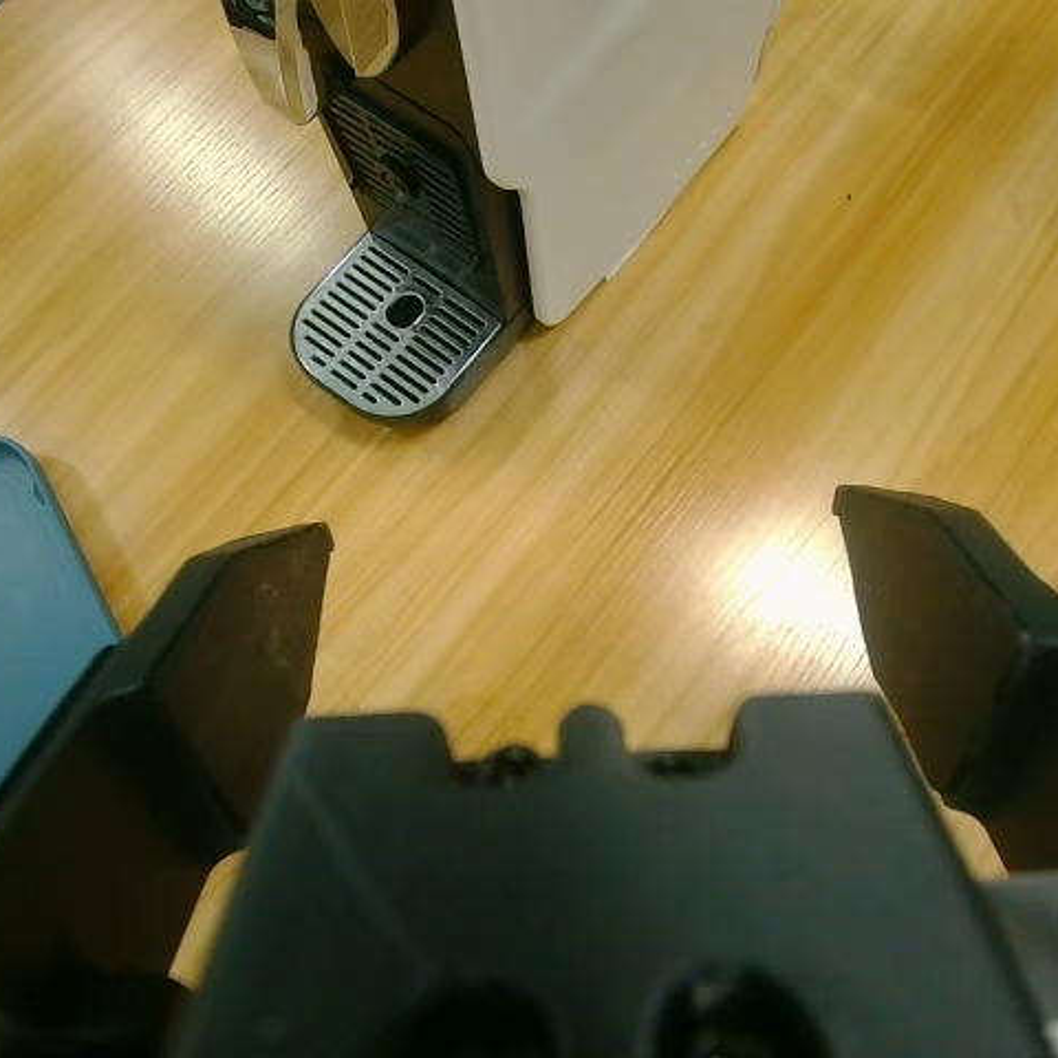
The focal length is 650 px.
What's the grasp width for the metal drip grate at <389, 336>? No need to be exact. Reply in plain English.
3 in wide.
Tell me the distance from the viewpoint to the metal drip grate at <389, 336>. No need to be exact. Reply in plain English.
Looks like 12 in.
